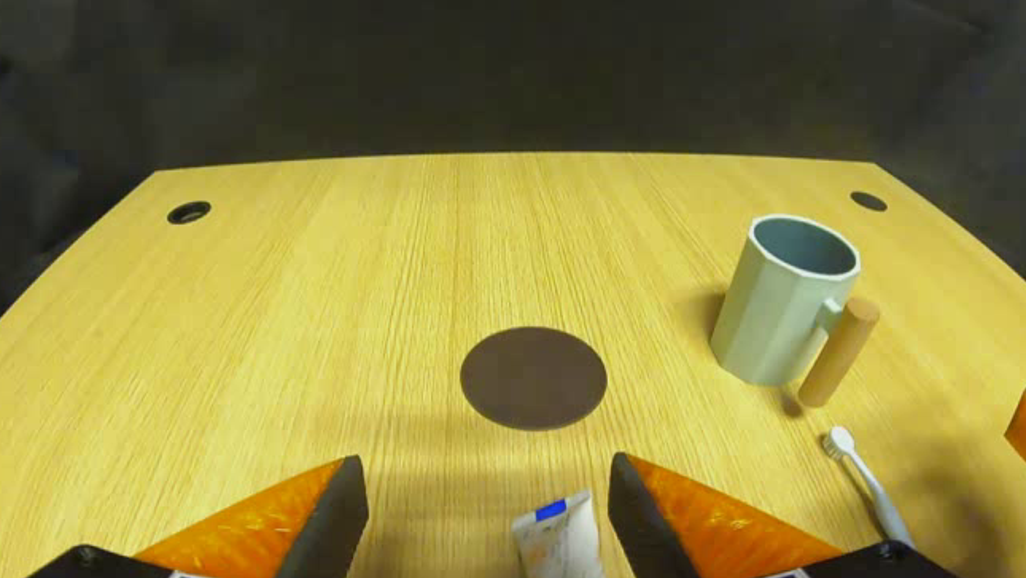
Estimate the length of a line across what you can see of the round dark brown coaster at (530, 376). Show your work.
True span ≈ 7.3 cm
Opposite edges: (460, 378), (605, 378)
Apparent span = 605 - 460 = 145 px
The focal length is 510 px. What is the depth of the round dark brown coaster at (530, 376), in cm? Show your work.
Distance from the camera = focal length · true span / apparent span = 510 · 7.3 / 145 = 25.7 cm
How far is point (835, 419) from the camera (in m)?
0.21
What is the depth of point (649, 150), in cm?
59.9
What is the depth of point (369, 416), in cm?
22.3
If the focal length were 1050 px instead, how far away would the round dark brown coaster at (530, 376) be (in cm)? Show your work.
Distance from the camera = focal length · true span / apparent span = 1050 · 7.3 / 145 = 52.9 cm
